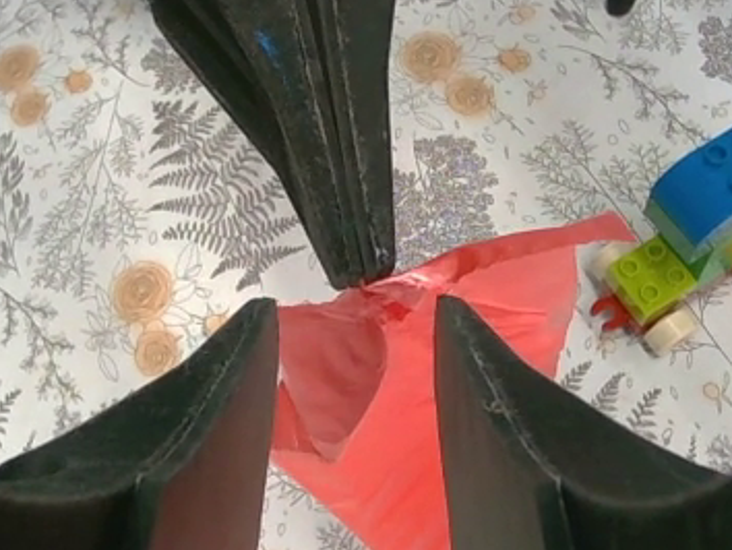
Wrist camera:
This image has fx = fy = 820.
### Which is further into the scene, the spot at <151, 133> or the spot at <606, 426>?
spot at <151, 133>

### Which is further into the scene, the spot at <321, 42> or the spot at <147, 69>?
spot at <147, 69>

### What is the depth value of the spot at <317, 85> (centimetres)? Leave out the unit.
13.5

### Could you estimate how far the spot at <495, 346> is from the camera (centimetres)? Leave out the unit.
11.9

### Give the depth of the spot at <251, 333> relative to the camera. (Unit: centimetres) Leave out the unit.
12.3

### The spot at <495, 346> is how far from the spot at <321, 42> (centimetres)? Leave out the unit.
5.7

